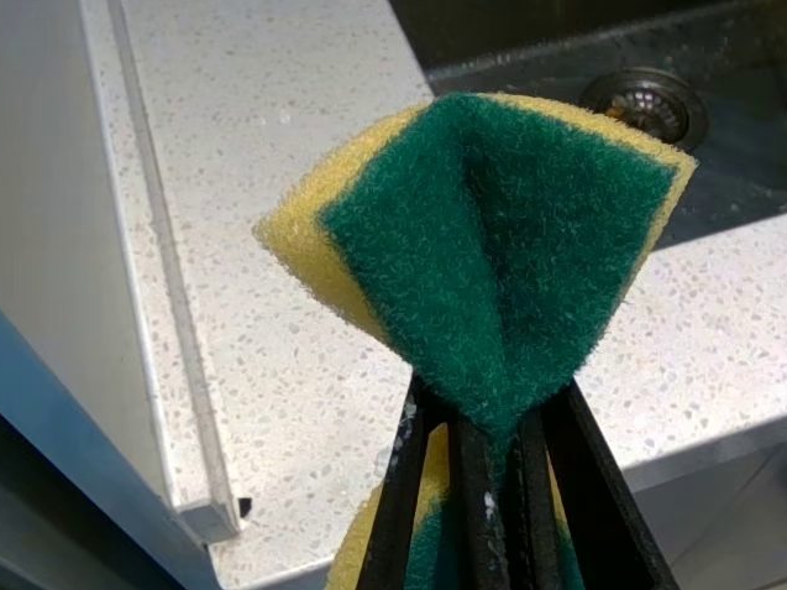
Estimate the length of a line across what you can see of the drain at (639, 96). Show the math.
Physical span ≈ 11.4 cm
Opposite edges: (597, 78), (707, 125)
Apparent span = √((707 - 597)² + (125 - 78)²) = 120 px
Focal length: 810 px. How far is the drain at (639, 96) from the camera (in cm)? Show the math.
Distance from the camera = focal length · physical span / apparent span = 810 · 11.4 / 120 = 77.0 cm
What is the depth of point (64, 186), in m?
0.269
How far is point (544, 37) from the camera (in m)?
0.768
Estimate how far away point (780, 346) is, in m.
0.364
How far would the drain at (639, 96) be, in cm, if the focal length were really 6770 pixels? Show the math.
Distance from the camera = focal length · physical span / apparent span = 6770 · 11.4 / 120 = 643.1 cm
